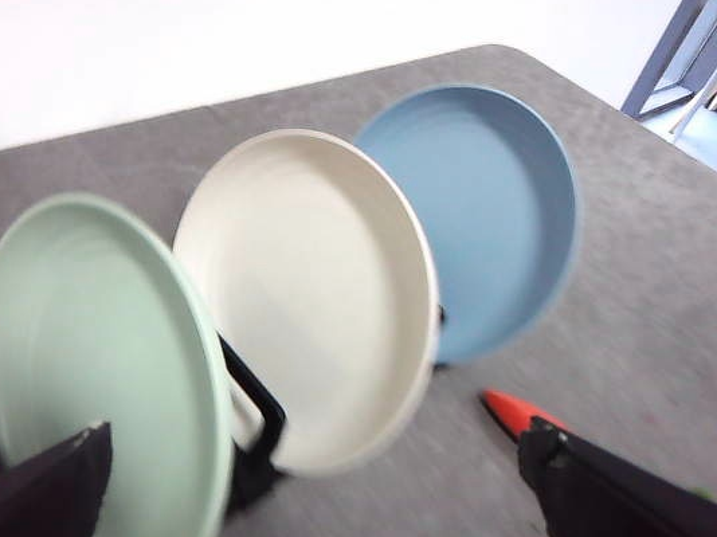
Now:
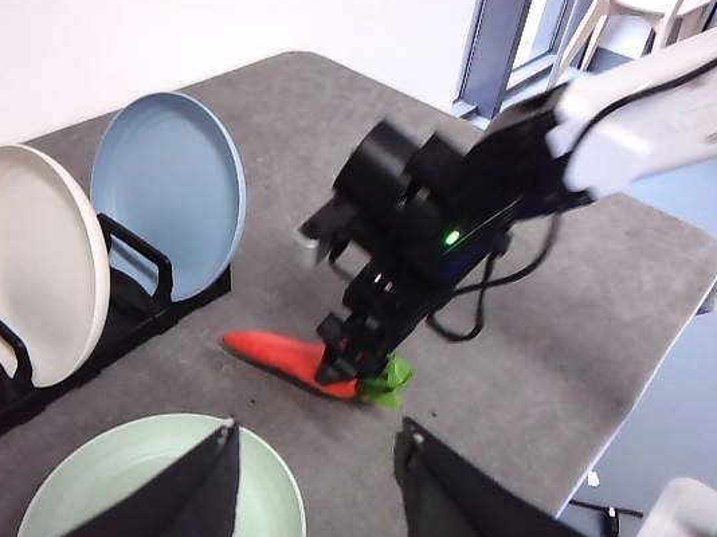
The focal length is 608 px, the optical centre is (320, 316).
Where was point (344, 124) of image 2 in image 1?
[571, 144]
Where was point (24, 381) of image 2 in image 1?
[263, 460]
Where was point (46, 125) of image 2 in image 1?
[231, 93]
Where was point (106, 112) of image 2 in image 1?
[294, 87]
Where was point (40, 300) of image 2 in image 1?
[291, 347]
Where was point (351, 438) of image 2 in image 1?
out of view
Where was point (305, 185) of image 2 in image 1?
hidden
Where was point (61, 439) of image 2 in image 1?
out of view
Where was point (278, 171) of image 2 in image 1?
hidden
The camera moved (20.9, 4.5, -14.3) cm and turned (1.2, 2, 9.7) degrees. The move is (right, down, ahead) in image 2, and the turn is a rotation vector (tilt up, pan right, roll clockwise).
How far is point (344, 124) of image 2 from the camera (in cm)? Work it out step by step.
Same point in image 1: (571, 144)
Lens distortion: small
Corrected for the turn = (571, 144) rotated by (-1.2, -2, -9.7) degrees = (514, 123)
Parallax in x = 514 - 344 = 170 px
Pixels from centre = 514 - 320 = 194 px
Depth = (focal length × move right - pixels from centre × move ahead) / parallax = (608 × 20.9 - 194 × (-14.3)) / 170 = (12707.2 - (-2774.2)) / 170 = 15481.4 / 170 = 91.1 cm
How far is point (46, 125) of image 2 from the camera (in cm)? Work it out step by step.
Same point in image 1: (231, 93)
Lens distortion: small
Corrected for the turn = (231, 93) rotated by (-1.2, -2, -9.7) degrees = (175, 126)
Parallax in x = 175 - 46 = 129 px
Pixels from centre = 175 - 320 = -145 px
Depth = (focal length × move right - pixels from centre × move ahead) / parallax = (608 × 20.9 - (-145) × (-14.3)) / 129 = (12707.2 - 2073.5) / 129 = 10633.7 / 129 = 82.4 cm
